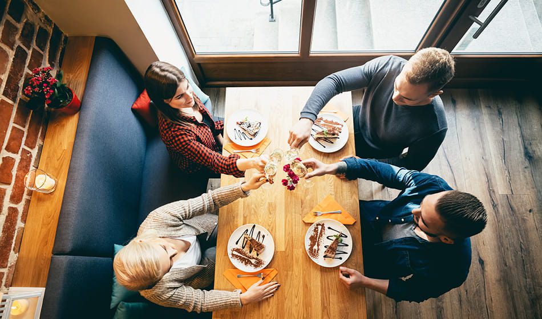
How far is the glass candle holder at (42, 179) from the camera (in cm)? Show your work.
Opposite edges: (24, 177), (56, 185)
Real size ≈ 20.5 cm
Size in pixels = √((56 − 24)² + (185 − 177)²) = 33 px
Focal length ≈ 280 px
Distance from the camera = focal length × real size / size in pixels = 280 × 20.5 / 33 = 173.9 cm
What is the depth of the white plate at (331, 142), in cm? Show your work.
Opposite edges: (328, 112), (328, 153)
Real size ≈ 27.0 cm
Size in pixels = 153 − 112 = 41 px
Distance from the camera = focal length × real size / size in pixels = 280 × 27.0 / 41 = 184.4 cm
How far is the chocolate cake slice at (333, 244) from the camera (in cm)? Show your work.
Opposite edges: (339, 233), (328, 258)
Real size ≈ 15.6 cm
Size in pixels = √((339 − 328)² + (258 − 233)²) = 27 px
Distance from the camera = focal length × real size / size in pixels = 280 × 15.6 / 27 = 161.8 cm
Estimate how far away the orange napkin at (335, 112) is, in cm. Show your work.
Opposite edges: (322, 109), (348, 118)
Real size ≈ 19.2 cm
Size in pixels = √((348 − 322)² + (118 − 109)²) = 28 px
Distance from the camera = focal length × real size / size in pixels = 280 × 19.2 / 28 = 192.0 cm
